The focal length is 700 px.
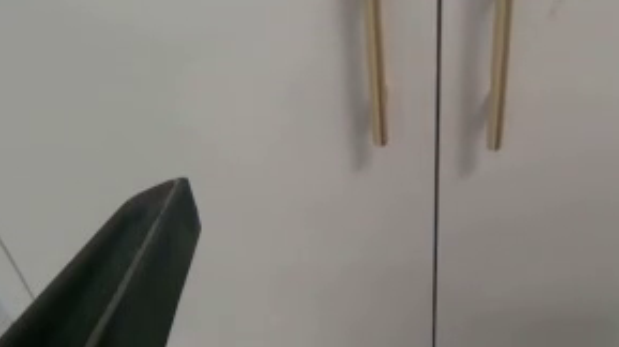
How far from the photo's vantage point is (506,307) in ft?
1.968

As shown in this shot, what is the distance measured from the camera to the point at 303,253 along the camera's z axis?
23.08 inches

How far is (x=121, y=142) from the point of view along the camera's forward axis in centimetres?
53.6

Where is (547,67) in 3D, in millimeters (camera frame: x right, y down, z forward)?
(154, -69, 444)

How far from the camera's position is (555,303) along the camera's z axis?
58.8cm

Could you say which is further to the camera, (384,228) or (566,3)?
(384,228)

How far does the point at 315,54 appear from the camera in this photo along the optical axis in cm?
46.4

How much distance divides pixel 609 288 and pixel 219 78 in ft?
1.184

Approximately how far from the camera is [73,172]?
22.12 inches

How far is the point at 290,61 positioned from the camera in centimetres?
47.0

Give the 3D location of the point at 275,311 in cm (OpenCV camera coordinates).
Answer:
(-2.9, 12.5, 63.9)

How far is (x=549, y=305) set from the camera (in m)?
0.591

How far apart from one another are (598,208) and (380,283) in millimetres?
193

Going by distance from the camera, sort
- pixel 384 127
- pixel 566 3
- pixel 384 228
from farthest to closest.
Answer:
pixel 384 228 > pixel 384 127 > pixel 566 3

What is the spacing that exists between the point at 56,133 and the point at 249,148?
140mm

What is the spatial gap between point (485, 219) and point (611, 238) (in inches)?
4.10

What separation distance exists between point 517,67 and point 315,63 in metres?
0.130

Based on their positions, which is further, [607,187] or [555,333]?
[555,333]

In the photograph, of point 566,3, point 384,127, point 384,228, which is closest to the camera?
point 566,3

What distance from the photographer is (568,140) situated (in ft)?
1.569

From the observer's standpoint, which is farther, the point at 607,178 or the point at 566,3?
the point at 607,178

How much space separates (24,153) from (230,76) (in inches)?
7.13

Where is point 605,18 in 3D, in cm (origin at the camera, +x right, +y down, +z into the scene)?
(18.0, -9.5, 41.6)
